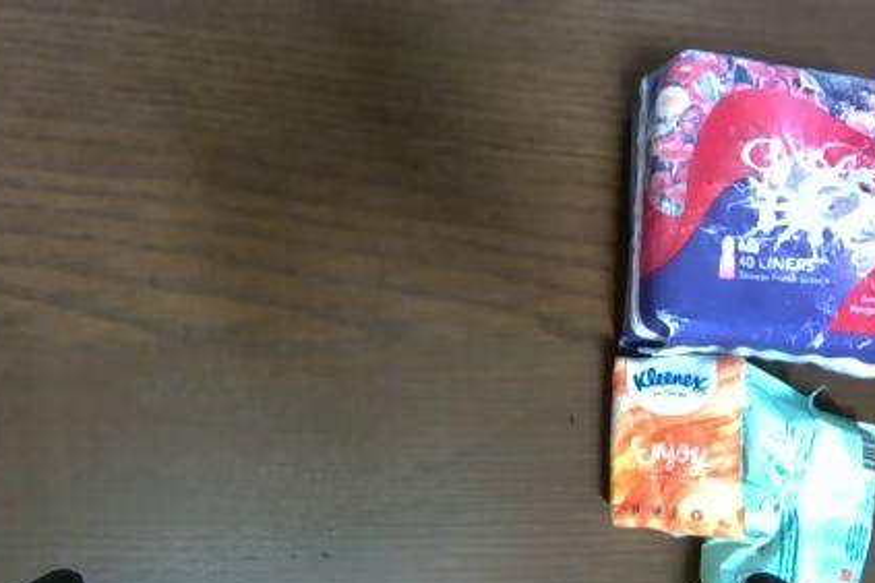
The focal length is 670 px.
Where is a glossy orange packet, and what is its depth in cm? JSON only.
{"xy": [679, 393], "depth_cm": 28.0}
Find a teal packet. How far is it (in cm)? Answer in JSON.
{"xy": [811, 451], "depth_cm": 28.5}
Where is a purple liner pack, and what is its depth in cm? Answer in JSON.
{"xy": [785, 228], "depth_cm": 26.4}
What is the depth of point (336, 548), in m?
0.29
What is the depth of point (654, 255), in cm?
27.1
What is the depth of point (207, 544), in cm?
27.9
